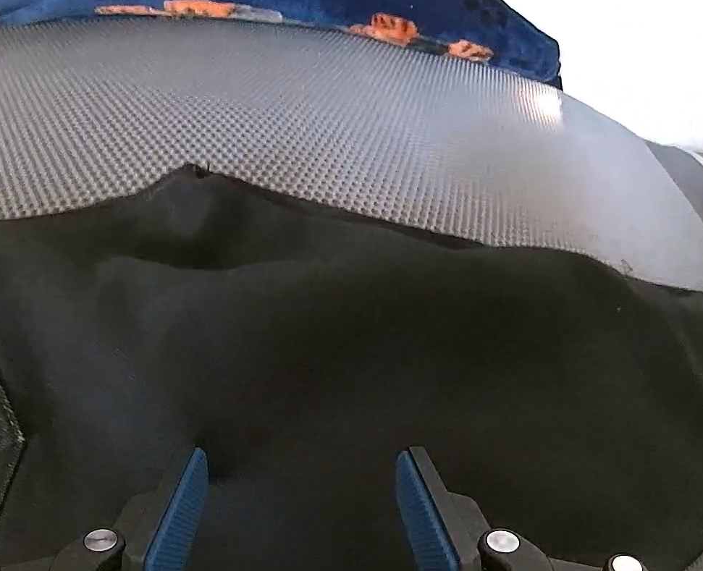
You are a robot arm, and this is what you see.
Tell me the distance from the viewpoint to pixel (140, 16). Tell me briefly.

Along the camera's viewing axis, pixel (140, 16) is 0.326 m out.

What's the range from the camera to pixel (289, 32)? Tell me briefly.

Pixel (289, 32) sits 0.361 m from the camera.

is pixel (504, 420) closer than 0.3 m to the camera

Yes

